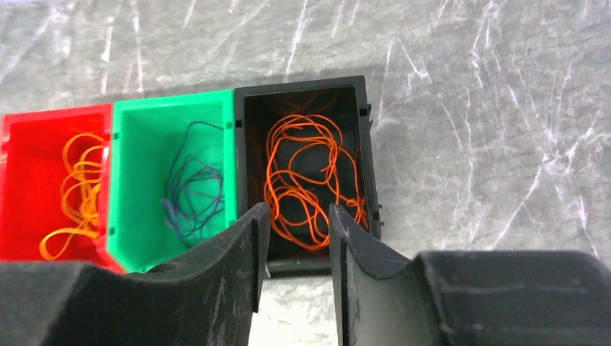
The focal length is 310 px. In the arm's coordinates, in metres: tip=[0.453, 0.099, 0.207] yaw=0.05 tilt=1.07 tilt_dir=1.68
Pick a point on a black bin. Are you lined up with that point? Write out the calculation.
Black bin: pixel (329, 97)
Where the gripper would land if lowered straight down: (326, 223)
Offset right in the picture ≈ 0.008 m
Offset up in the picture ≈ 0.117 m
Picture right, in the arm's axes = (cos(yaw), sin(yaw)) = (cos(0.05), sin(0.05)) = (0.999, 0.050)
Picture up, in the arm's axes = (-sin(yaw), cos(yaw)) = (-0.050, 0.999)
Move = offset right × picture right + offset up × picture up = 0.008 × (0.999, 0.050) + 0.117 × (-0.050, 0.999) = (0.002, 0.117) m
New position = tip + move = (0.453, 0.099) + (0.002, 0.117) = (0.455, 0.216) m
Length of the move = √(0.002² + 0.117²) = 0.117 m
Lined up (within 0.02 m)? 0.117 ≥ 0.02, so no
